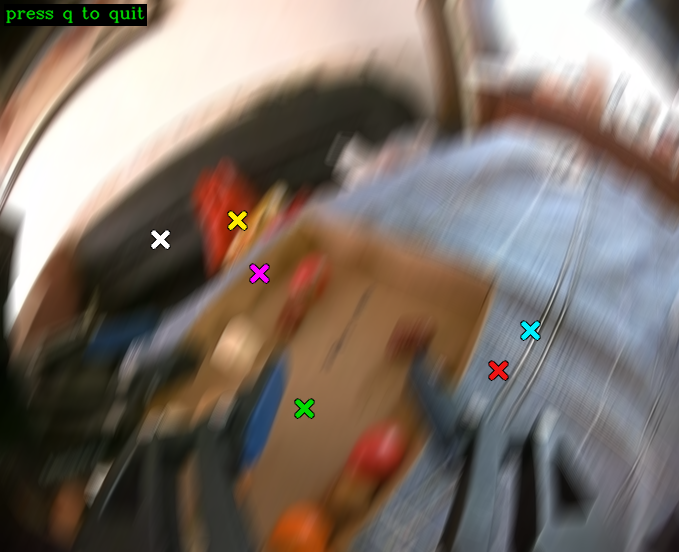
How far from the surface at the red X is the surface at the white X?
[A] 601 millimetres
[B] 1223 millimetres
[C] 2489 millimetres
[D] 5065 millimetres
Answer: B
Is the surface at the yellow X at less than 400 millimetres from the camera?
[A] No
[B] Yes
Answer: A
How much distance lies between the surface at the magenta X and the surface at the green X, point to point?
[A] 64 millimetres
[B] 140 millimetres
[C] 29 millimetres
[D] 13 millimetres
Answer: B
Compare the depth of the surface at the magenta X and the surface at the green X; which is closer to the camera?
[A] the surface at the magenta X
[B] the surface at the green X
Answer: B
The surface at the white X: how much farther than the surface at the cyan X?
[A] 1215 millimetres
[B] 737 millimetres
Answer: B
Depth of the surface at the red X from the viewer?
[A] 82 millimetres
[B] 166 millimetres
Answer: B
